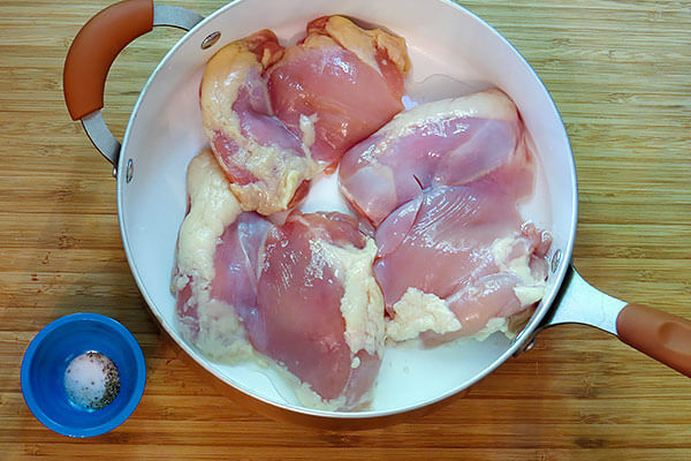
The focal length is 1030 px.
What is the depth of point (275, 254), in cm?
63.3
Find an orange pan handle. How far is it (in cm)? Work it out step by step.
Position in the image: (621, 323)
Edge pixels: (554, 300), (690, 346)
Span in pixels = √((690 - 554)² + (346 - 300)²) = 144 px
True span ≈ 7.7 cm
Depth = focal length × true span / span in pixels = 1030 × 7.7 / 144 = 55.1 cm
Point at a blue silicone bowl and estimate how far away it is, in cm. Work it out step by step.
Position in the image: (58, 360)
Edge pixels: (33, 415), (128, 331)
Span in pixels = √((128 - 33)² + (415 - 331)²) = 127 px
True span ≈ 7.4 cm
Depth = focal length × true span / span in pixels = 1030 × 7.4 / 127 = 60.0 cm
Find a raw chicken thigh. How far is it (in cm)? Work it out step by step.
Position in the image: (280, 292)
Edge pixels: (188, 193), (374, 377)
Span in pixels = √((374 - 188)² + (377 - 193)²) = 262 px
True span ≈ 15.8 cm
Depth = focal length × true span / span in pixels = 1030 × 15.8 / 262 = 62.1 cm
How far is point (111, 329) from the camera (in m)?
0.612
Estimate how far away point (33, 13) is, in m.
0.675
